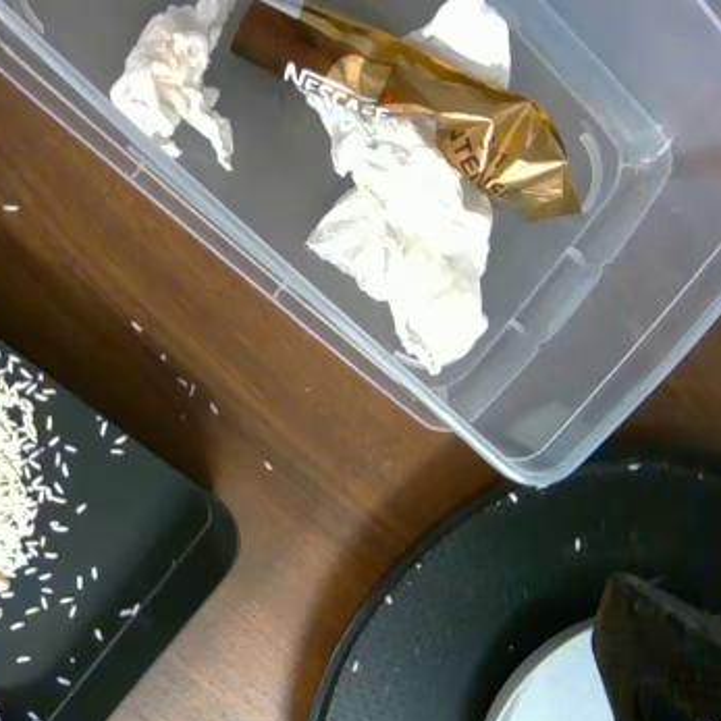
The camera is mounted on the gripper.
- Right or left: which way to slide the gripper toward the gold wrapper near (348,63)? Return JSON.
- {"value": "right"}
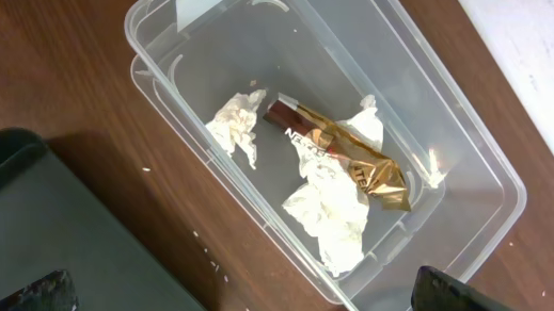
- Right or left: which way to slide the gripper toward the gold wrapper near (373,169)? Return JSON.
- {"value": "right"}
